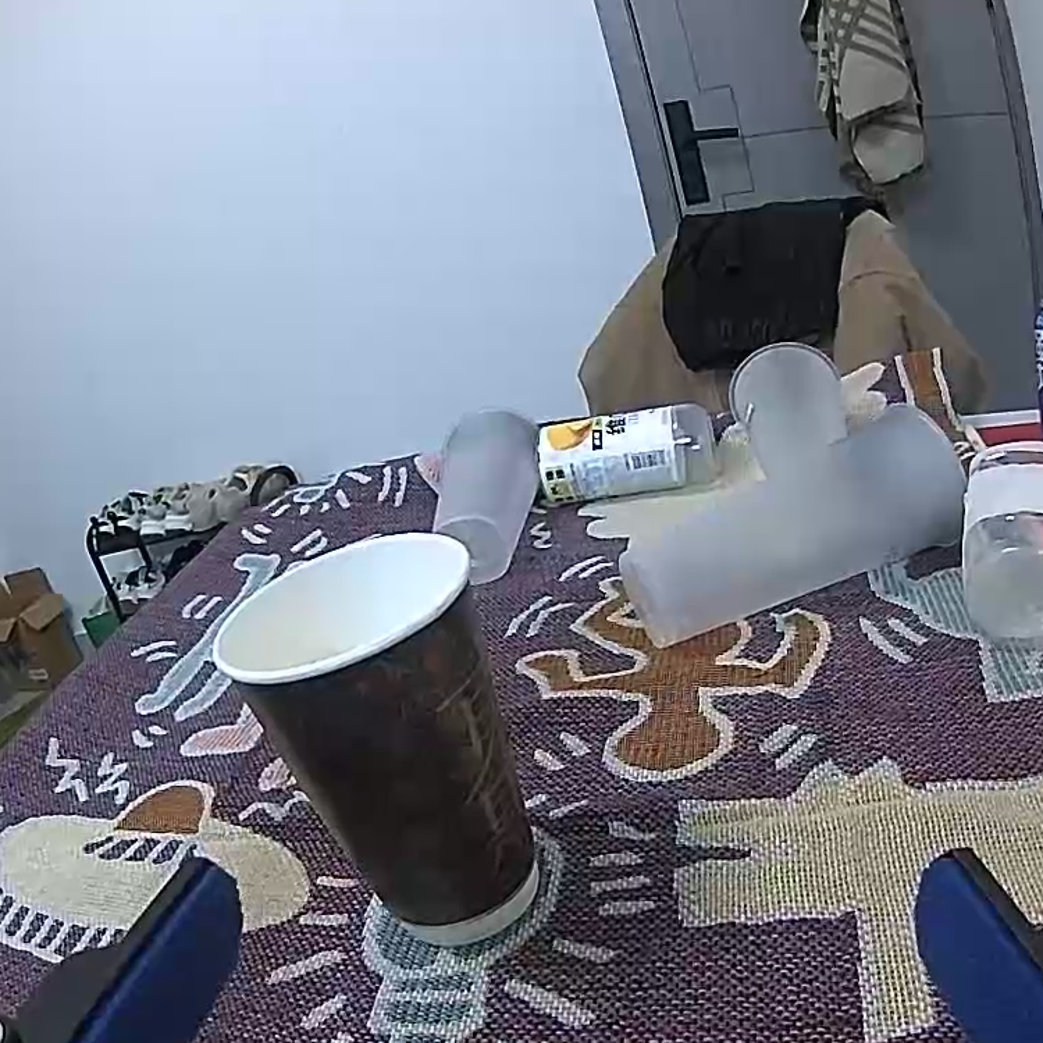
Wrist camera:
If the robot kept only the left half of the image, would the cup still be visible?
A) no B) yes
B) yes
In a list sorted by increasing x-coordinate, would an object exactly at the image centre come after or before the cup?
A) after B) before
A) after
